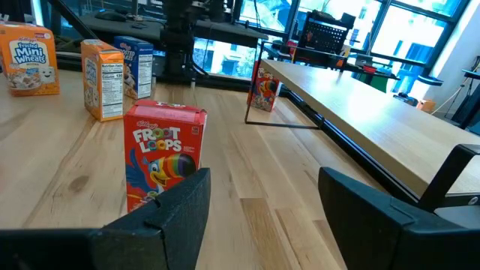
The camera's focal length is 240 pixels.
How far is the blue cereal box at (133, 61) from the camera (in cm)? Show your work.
Actual size ≈ 12.8 cm
Edges: (133, 37), (133, 97)
Apparent size = 97 - 37 = 60 px
Distance = focal length × actual size / apparent size = 240 × 12.8 / 60 = 51.2 cm
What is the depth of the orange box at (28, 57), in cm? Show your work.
Actual size ≈ 12.5 cm
Edges: (26, 24), (31, 94)
Apparent size = √((31 - 26)² + (94 - 24)²) = 70 px
Distance = focal length × actual size / apparent size = 240 × 12.5 / 70 = 42.9 cm
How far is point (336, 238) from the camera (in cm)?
9.0
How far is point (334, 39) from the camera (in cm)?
234.6
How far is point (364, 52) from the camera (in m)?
3.610
